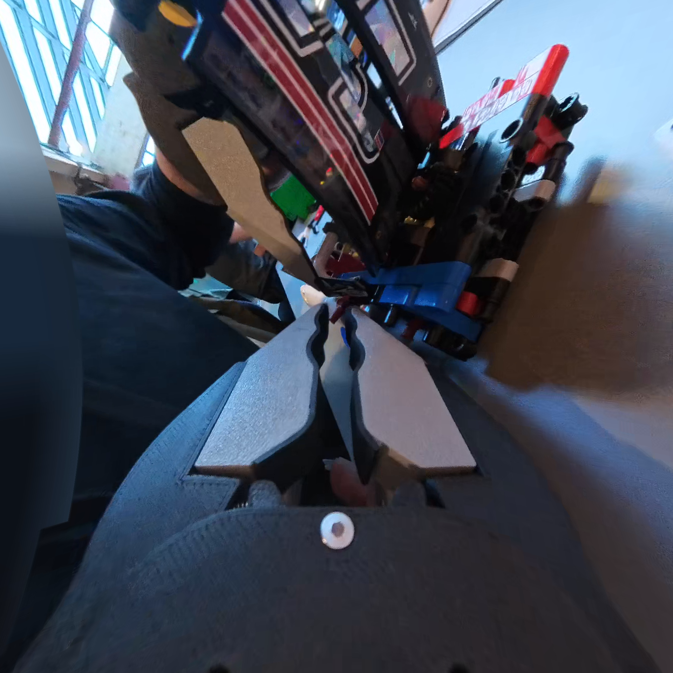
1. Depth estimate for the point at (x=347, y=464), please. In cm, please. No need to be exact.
about 14cm
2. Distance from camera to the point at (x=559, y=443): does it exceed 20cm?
no
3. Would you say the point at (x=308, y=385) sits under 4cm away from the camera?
no
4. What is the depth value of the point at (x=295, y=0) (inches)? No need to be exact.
about 3in
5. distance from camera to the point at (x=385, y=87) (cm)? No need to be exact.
about 9cm
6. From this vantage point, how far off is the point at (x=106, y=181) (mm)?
about 4348mm
